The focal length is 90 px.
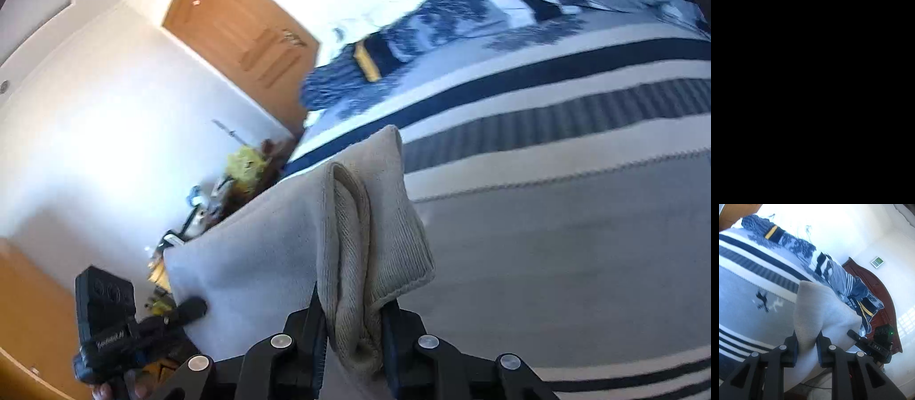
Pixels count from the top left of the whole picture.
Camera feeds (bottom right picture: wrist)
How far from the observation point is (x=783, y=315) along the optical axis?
0.391m

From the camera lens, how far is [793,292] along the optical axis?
542mm

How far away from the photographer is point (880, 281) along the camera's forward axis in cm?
145.7

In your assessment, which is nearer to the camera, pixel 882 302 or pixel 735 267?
pixel 735 267

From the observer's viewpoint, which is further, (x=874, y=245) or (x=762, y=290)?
(x=874, y=245)

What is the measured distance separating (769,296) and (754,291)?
7.3cm

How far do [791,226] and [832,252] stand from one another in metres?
1.221

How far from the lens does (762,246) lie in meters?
0.548

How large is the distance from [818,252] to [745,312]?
3.195ft

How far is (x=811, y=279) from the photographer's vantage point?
0.844 meters

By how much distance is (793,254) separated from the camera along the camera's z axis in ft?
2.864

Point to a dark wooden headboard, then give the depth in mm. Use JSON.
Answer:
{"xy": [882, 299], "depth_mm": 1351}

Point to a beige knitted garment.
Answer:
(816, 312)

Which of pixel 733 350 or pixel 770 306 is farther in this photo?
pixel 770 306

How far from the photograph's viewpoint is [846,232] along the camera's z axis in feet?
5.036

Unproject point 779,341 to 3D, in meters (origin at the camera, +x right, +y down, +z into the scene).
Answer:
(-0.140, 0.147, 0.307)

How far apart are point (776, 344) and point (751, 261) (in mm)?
469

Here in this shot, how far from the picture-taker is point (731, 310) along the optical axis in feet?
0.725

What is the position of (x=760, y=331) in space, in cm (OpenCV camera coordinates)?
(-19.5, 10.4, 27.2)
